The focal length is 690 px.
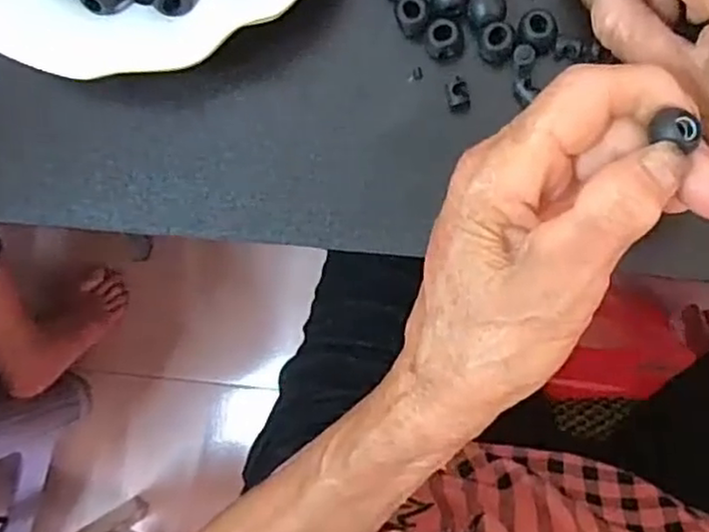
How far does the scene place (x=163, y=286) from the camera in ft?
3.80

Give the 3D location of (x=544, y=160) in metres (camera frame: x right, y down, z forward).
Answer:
(0.058, -0.033, 0.200)

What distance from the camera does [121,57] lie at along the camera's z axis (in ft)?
0.91

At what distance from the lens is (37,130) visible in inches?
11.50

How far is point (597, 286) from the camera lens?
190mm

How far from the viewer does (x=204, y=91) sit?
285 mm

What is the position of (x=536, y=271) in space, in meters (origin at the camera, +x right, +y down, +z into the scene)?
(0.052, 0.000, 0.191)

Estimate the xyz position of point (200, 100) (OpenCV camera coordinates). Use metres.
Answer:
(-0.061, -0.070, 0.286)

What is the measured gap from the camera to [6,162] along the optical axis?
11.54 inches

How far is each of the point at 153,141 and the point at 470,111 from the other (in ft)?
0.43

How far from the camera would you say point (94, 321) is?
1131mm

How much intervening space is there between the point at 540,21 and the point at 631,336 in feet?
1.73

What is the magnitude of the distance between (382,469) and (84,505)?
3.392ft

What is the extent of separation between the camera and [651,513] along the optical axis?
0.35 meters

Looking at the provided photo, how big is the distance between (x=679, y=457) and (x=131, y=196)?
57.1 cm

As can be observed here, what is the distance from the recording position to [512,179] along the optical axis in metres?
0.20
